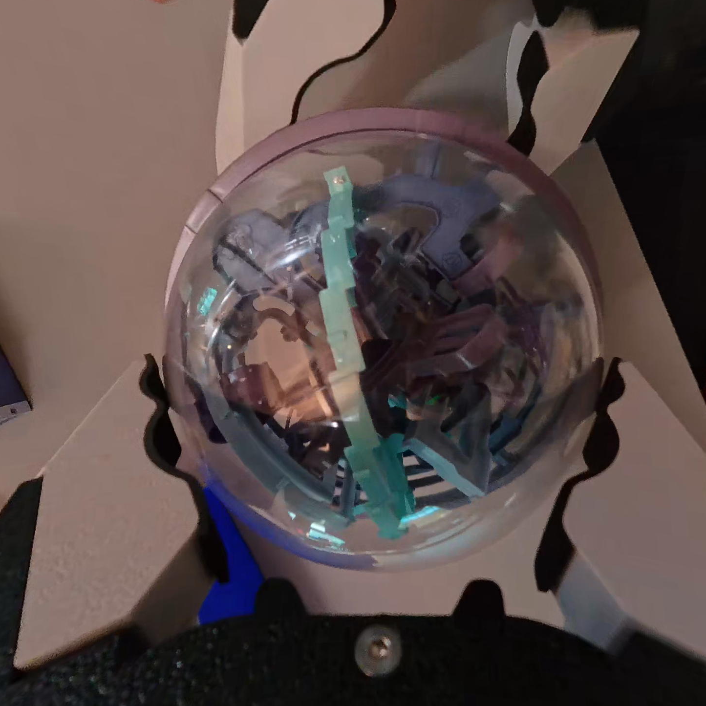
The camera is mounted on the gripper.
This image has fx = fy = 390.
> Is the spot at pixel (682, 310) further away from the camera than the spot at pixel (2, 56)?
no
> Tell me the distance from the viewpoint to the spot at pixel (684, 274). I need it in inches.
9.5
> What distance is there between the spot at pixel (554, 313) and the spot at pixel (682, 310) (inches)?
7.6
> Need the farther of the spot at pixel (554, 313) and the spot at pixel (167, 524) from the camera.
spot at pixel (554, 313)
> The spot at pixel (45, 492) is how far from the camera (inches)?
3.1
> I need to know: is the spot at pixel (160, 84) over 23 inches from the camera?
no
> What's the as-the-crow-flies distance from the spot at pixel (684, 274) to the spot at pixel (160, 84) (inches)?
13.7
